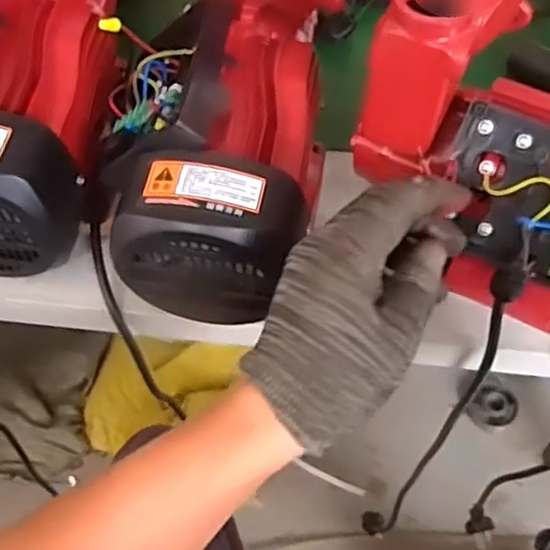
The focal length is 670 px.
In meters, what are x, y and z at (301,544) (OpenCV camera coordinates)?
(0.045, 0.444, 1.101)

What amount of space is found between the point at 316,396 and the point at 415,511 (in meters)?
0.88

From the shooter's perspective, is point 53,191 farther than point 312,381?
Yes

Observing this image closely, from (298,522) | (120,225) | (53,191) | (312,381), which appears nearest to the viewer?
(312,381)

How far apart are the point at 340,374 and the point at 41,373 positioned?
964 millimetres

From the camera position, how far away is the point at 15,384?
1.15 meters

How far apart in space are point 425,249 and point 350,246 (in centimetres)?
5.5

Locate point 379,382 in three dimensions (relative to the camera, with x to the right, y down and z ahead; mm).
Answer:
(49, 50, 312)

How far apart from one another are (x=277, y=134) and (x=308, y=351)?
161mm

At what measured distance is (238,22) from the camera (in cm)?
44.4

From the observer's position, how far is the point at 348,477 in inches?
45.36

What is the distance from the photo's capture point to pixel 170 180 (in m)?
0.38

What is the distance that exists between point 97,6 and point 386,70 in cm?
26.1

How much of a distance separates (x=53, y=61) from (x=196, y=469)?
293mm

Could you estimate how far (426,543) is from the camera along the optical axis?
106.8 centimetres

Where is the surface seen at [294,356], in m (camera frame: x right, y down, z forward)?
(0.009, 0.038, 0.309)

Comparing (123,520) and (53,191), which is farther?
(53,191)

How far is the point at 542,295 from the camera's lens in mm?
450

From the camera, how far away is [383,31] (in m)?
0.34

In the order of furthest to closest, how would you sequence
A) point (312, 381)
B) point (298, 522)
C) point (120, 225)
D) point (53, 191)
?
point (298, 522)
point (53, 191)
point (120, 225)
point (312, 381)

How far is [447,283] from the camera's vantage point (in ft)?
1.54

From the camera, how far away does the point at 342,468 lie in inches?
45.57
